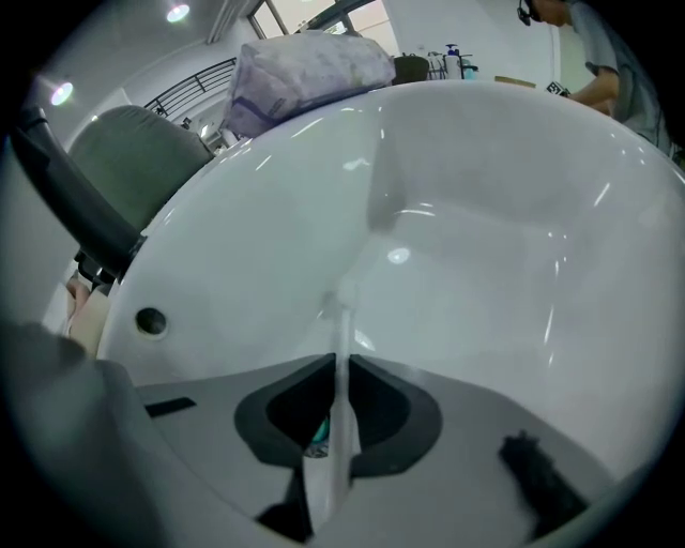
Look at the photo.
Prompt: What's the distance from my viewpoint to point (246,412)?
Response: Maybe 4.3cm.

